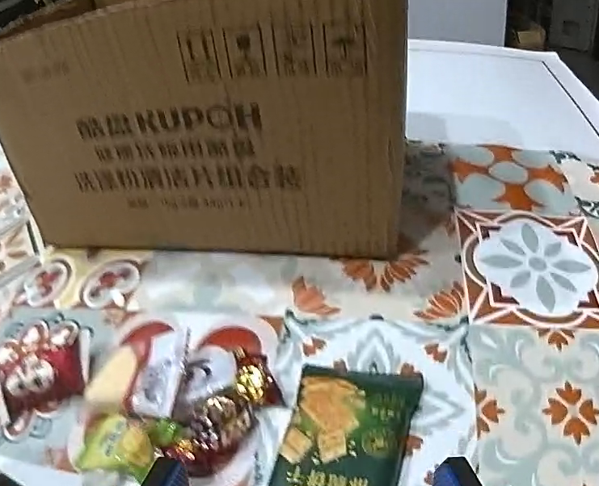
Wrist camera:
How far back from the lens is the spot at (77, 252), in inches? Roughly is fine. Leave out the unit.
12
What distance separates the spot at (28, 469) from the camera, in inches? Roughly is fine. Leave out the unit.
7
Seen from the camera, which is farther off, the spot at (58, 244) or the spot at (241, 13)?
spot at (58, 244)
Give an estimate of the distance between the spot at (241, 13) and the spot at (192, 277). I need it in inches. Roughly is fine. Leave out the unit.
6
